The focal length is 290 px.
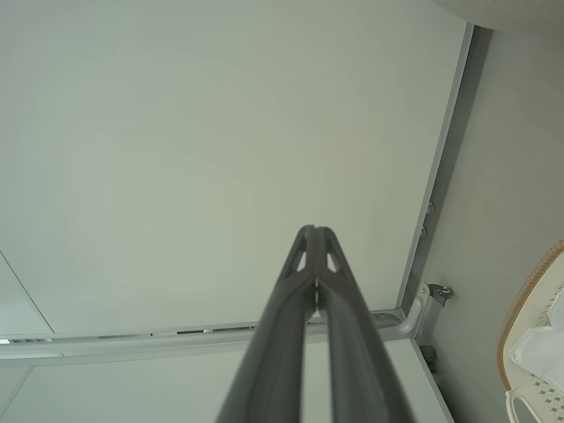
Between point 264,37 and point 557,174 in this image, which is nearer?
point 557,174

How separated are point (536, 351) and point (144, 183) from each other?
0.835 metres

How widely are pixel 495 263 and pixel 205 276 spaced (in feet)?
2.500

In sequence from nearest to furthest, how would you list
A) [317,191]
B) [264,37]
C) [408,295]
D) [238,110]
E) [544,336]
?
1. [544,336]
2. [264,37]
3. [238,110]
4. [317,191]
5. [408,295]

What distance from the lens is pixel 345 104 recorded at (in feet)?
2.136

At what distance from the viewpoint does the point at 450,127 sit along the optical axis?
0.761 m

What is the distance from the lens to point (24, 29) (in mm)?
556

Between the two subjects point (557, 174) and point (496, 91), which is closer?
point (557, 174)

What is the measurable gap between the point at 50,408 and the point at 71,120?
0.716 meters

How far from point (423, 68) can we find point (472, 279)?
0.527 m

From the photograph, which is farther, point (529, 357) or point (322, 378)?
point (322, 378)

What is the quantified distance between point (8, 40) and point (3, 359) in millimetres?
853

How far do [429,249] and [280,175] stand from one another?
54.9 cm

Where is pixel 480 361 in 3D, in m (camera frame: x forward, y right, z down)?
(0.669, 0.494, 0.375)

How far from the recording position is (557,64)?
0.444 m

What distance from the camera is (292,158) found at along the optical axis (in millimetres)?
715

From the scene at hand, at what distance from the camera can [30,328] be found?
918 millimetres

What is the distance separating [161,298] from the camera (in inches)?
36.42

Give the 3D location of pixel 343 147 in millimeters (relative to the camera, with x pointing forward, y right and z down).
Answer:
(702, 154, -158)

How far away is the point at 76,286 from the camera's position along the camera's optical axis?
0.883m

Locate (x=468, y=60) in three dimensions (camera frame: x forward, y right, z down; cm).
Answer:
(67.2, 46.5, -37.7)

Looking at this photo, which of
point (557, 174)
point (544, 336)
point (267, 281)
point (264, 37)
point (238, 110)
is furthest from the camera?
point (267, 281)

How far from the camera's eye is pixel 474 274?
68.3cm
